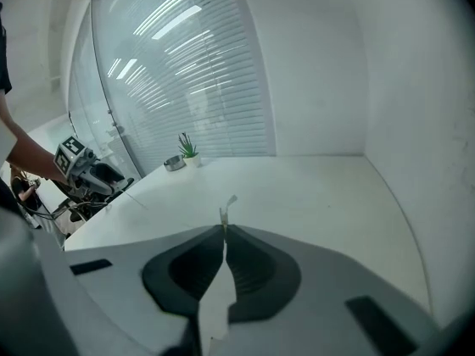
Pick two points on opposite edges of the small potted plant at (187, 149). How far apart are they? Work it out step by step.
Actual span ~ 13.0 cm
Edges: (181, 134), (195, 166)
Apparent span = sqrt((195 - 181)**2 + (166 - 134)**2) = 35 px
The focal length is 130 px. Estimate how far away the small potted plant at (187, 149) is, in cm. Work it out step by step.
Distance = focal length * actual span / apparent span = 130 * 13.0 / 35 = 48.3 cm
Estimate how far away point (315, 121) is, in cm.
30.4
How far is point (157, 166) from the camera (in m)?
0.82
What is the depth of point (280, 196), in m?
0.25
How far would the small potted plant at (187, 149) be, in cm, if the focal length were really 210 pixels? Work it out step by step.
Distance = focal length * actual span / apparent span = 210 * 13.0 / 35 = 78.0 cm
